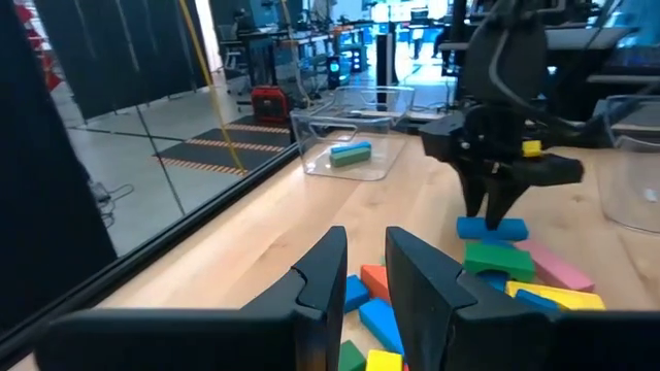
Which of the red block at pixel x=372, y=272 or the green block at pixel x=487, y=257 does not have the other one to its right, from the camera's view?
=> the green block
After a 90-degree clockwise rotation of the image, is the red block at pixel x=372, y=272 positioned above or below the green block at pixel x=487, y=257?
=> above
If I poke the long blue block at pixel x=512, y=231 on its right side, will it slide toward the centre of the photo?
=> yes
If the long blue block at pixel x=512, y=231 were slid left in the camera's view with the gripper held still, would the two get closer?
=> yes
